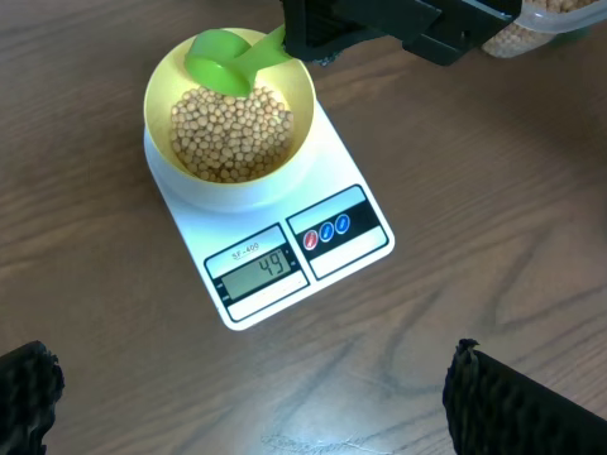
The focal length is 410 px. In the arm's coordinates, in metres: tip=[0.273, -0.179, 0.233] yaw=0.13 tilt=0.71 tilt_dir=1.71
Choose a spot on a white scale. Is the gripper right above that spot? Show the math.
White scale: at (347, 159)
Where the gripper would land: (255, 346)
Error right in the picture ~ 0.074 m
Error up in the picture ~ 0.149 m
Picture right, in the arm's axes = (cos(yaw), sin(yaw)) = (cos(0.13), sin(0.13)) = (0.992, 0.130)
Picture up, in the arm's axes = (-sin(yaw), cos(yaw)) = (-0.130, 0.992)
Move = error right * picture right + error up * picture up = 0.074 * (0.992, 0.130) + 0.149 * (-0.130, 0.992) = (0.054, 0.157) m
New position = tip + move = (0.273, -0.179) + (0.054, 0.157) = (0.327, -0.022) m
Length of the move = sqrt(0.054**2 + 0.157**2) = 0.166 m
Lined up (within 0.02 m)? 0.166 >= 0.02, so no
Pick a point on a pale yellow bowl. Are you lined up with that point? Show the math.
Pale yellow bowl: at (158, 87)
Where the gripper would land: (255, 346)
Error right in the picture ~ -0.071 m
Error up in the picture ~ 0.181 m
Picture right, in the arm's axes = (cos(yaw), sin(yaw)) = (cos(0.13), sin(0.13)) = (0.992, 0.130)
Picture up, in the arm's axes = (-sin(yaw), cos(yaw)) = (-0.130, 0.992)
Move = error right * picture right + error up * picture up = -0.071 * (0.992, 0.130) + 0.181 * (-0.130, 0.992) = (-0.094, 0.170) m
New position = tip + move = (0.273, -0.179) + (-0.094, 0.170) = (0.179, -0.009) m
Length of the move = sqrt((-0.094)**2 + 0.170**2) = 0.194 m
Lined up (within 0.02 m)? 0.194 >= 0.02, so no
